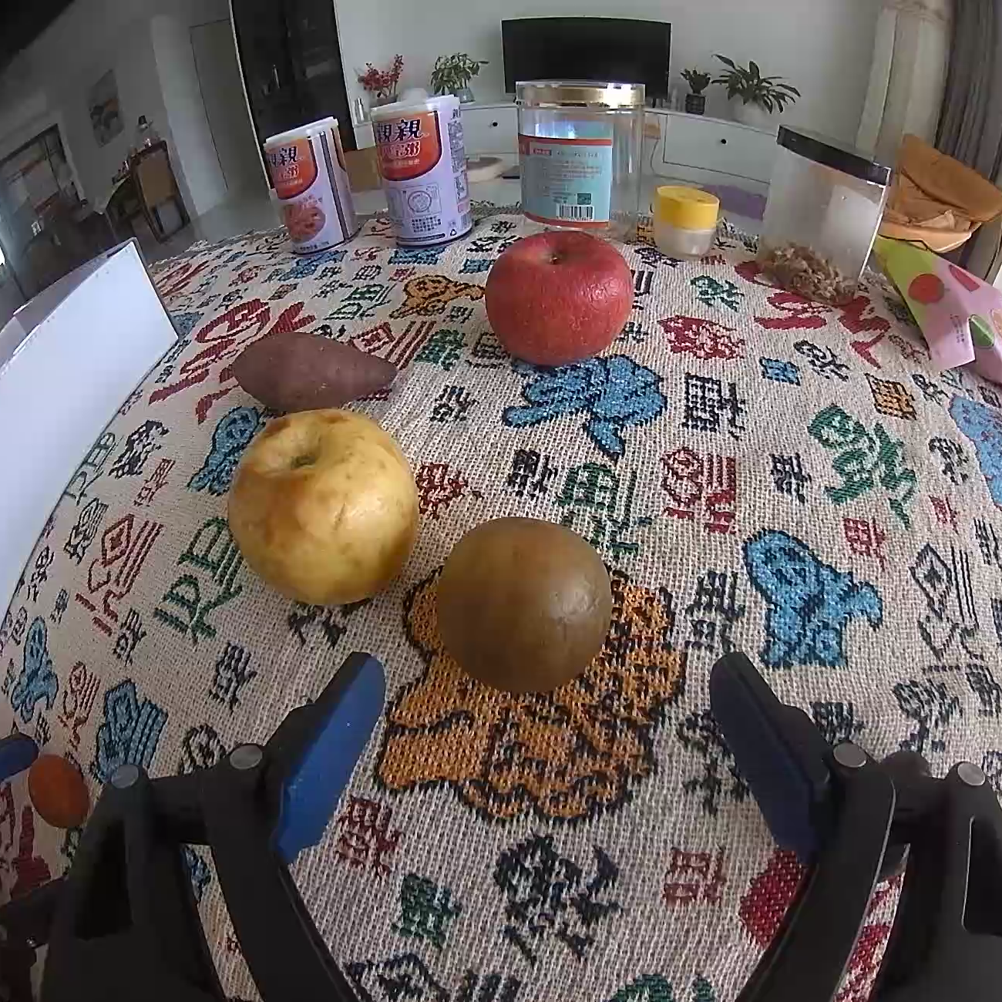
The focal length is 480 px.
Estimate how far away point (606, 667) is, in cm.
13.7
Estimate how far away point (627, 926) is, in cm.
9.4
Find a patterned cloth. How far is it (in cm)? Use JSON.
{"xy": [775, 475], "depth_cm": 17.3}
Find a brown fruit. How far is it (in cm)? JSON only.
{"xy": [526, 600], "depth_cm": 10.8}
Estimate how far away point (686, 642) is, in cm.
14.1
